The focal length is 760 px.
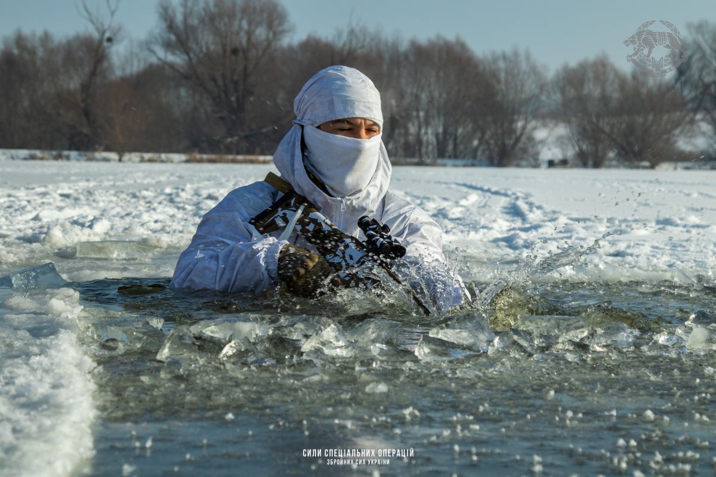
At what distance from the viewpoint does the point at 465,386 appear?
2096 mm

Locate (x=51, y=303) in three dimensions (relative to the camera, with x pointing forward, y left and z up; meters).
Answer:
(3.04, 1.23, -0.26)

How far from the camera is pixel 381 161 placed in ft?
11.3

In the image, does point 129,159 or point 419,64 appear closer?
point 129,159

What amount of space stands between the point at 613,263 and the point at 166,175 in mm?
9833

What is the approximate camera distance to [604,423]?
1796 mm

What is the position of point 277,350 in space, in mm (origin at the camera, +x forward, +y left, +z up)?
(2432, 259, -361)

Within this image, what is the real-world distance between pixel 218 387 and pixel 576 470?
3.14 ft

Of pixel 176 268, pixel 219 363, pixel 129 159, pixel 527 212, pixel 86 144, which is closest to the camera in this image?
pixel 219 363

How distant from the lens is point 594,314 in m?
2.99

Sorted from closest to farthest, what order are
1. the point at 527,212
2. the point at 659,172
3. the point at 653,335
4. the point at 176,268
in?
the point at 653,335 < the point at 176,268 < the point at 527,212 < the point at 659,172

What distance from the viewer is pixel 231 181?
11.9 m

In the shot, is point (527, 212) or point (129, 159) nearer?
point (527, 212)

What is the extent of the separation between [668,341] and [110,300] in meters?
2.32

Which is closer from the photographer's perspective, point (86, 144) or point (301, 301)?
point (301, 301)

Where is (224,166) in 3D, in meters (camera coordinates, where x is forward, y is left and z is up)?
(17.50, 3.09, 1.66)

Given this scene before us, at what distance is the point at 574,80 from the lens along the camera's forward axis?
30.8m

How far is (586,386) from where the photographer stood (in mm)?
2117

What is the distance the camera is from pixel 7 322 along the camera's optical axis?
9.12 feet

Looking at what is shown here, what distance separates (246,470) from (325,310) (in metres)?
1.63

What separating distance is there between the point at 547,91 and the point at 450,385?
36473 millimetres

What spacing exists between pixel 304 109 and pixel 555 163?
30771mm

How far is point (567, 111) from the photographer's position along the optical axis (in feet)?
117
